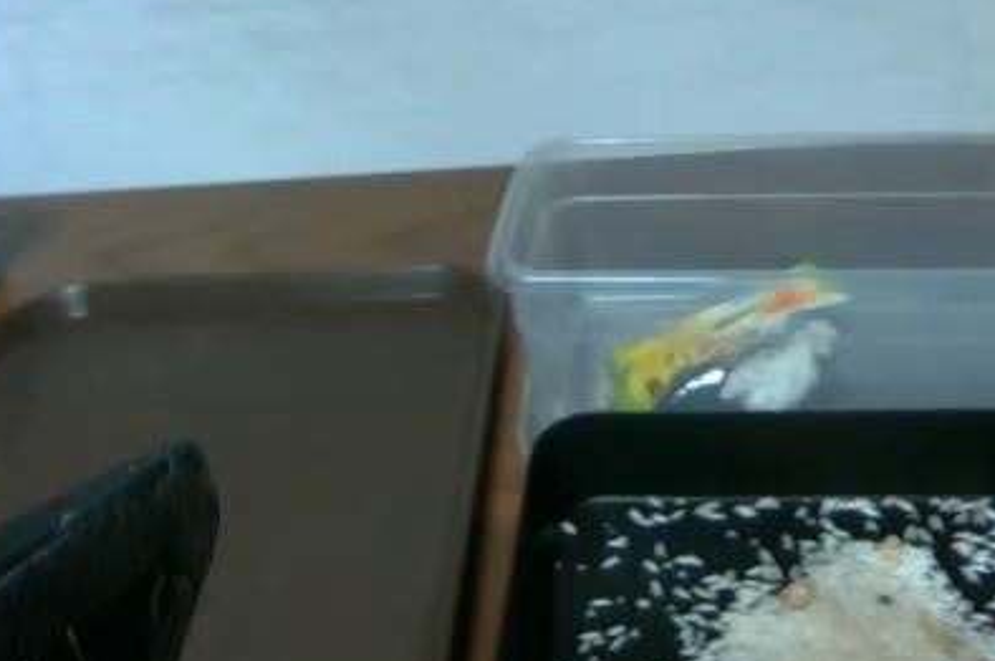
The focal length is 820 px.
TCP approach distance the shallow black rectangular tray @ <829, 452>: 0.194 meters
required lateral move for the shallow black rectangular tray @ <829, 452>: right
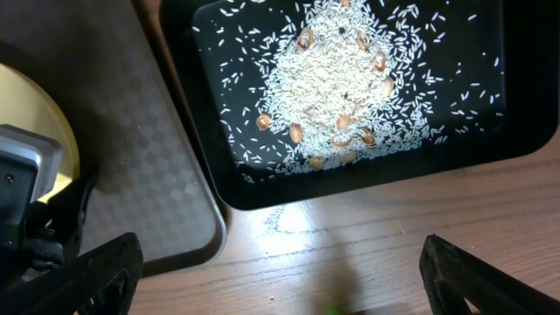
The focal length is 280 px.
TCP approach distance the shallow black rectangular tray @ <526, 18>: 0.163 meters
required lateral move for the shallow black rectangular tray @ <526, 18>: right
